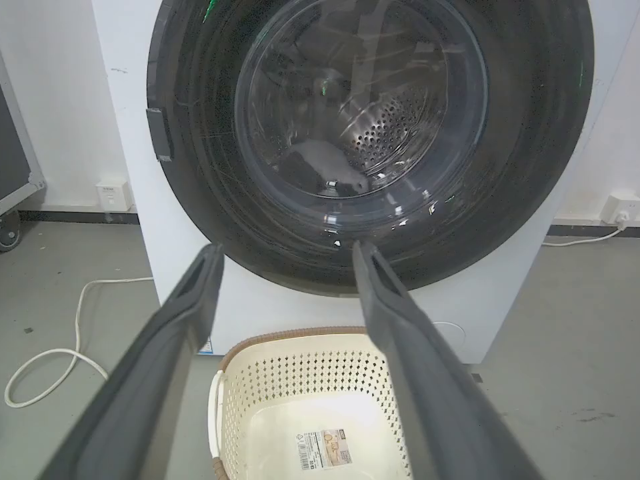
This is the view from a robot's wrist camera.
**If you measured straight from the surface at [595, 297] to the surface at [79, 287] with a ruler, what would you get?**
Approximately 137.3 centimetres.

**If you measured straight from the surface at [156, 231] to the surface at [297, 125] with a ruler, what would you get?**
Approximately 26.2 centimetres.

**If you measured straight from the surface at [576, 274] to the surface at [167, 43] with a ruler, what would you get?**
Approximately 115.1 centimetres.

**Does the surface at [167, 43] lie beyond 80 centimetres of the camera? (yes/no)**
No.

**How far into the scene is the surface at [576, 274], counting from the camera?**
Approximately 97.7 centimetres.

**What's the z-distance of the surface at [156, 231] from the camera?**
Approximately 47.3 centimetres.

